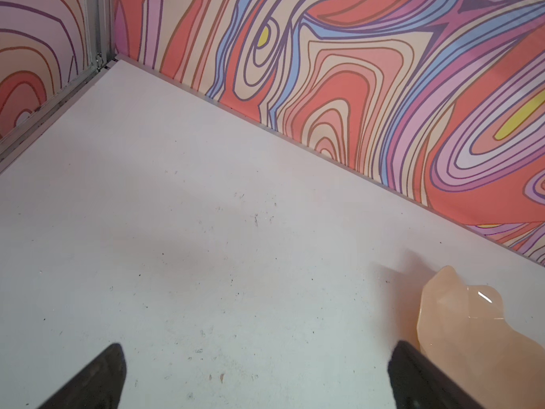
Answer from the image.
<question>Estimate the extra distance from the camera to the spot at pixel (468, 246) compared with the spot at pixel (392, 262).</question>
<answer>About 0.139 metres further away.</answer>
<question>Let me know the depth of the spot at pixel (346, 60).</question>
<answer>Roughly 0.479 metres.</answer>
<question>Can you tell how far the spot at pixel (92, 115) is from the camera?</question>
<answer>It's 0.379 metres away.</answer>
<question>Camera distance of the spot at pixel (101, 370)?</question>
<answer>Close to 0.079 metres.</answer>
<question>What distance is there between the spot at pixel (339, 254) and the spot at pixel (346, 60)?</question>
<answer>The distance is about 0.313 metres.</answer>
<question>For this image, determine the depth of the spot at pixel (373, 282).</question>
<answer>About 0.445 metres.</answer>
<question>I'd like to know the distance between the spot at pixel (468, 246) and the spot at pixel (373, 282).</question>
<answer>I'd say 0.331 metres.</answer>
